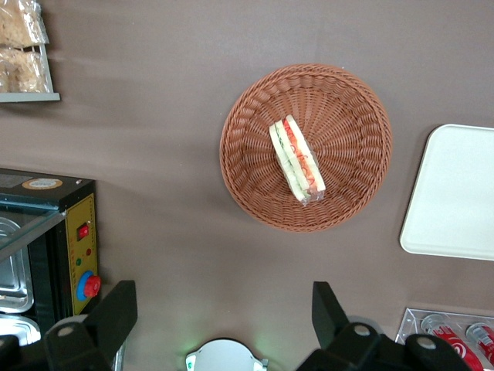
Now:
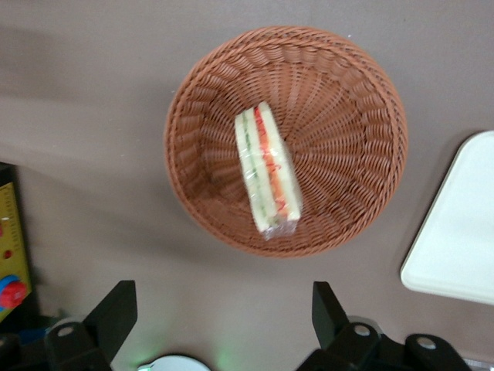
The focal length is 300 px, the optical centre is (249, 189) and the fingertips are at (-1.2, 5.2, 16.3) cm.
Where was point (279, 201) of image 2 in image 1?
[309, 178]
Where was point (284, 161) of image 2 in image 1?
[309, 152]
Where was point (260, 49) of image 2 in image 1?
[286, 80]
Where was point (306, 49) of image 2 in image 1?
[317, 77]
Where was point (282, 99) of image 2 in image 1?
[301, 112]
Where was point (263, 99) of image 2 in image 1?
[288, 113]
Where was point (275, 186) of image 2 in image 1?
[306, 169]
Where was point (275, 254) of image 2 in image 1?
[305, 229]
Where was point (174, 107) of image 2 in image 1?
[228, 122]
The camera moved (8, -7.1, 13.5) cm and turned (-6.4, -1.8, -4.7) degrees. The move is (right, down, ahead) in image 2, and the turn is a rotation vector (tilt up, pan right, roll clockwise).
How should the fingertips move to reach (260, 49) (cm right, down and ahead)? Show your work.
Match in image 1: (286, 80)
Lens distortion: small
Without the rotation = (286, 80) rotated by (6.4, 1.8, 4.7) degrees = (308, 44)
Shift in x = 308 - 260 = 48 px
Pixels from centre = 308 - 249 = 59 px
Depth = (focal length * move right - pixels from centre * move ahead) / shift = (300 * 8 - 59 * 13.5) / 48 = (2400 - 796.5) / 48 = 1603.5 / 48 = 33.4 cm
Right of the camera = (x - centre x) * depth / focal length = (260 - 249) * 33.4 / 300 = 1.2 cm
Down from the camera = (y - centre y) * depth / focal length = (49 - 189) * 33.4 / 300 = -15.6 cm
Offset = (right, down, depth) - fingertips = (1.2, -15.6, 33.4) - (-1.2, 5.2, 16.3) = (2.4, -20.8, 17.1) cm
Would closing now pinch that exact spot? no
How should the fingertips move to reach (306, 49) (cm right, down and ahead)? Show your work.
Match in image 1: (317, 77)
Lens distortion: small
Without the rotation = (317, 77) rotated by (6.4, 1.8, 4.7) degrees = (342, 43)
Shift in x = 342 - 306 = 36 px
Pixels from centre = 342 - 249 = 93 px
Depth = (focal length * move right - pixels from centre * move ahead) / shift = (300 * 8 - 93 * 13.5) / 36 = (2400 - 1255.5) / 36 = 1144.5 / 36 = 31.8 cm
Right of the camera = (x - centre x) * depth / focal length = (306 - 249) * 31.8 / 300 = 6.0 cm
Down from the camera = (y - centre y) * depth / focal length = (49 - 189) * 31.8 / 300 = -14.8 cm
Offset = (right, down, depth) - fingertips = (6.0, -14.8, 31.8) - (-1.2, 5.2, 16.3) = (7.2, -20.0, 15.5) cm
Would closing now pinch that exact spot? no
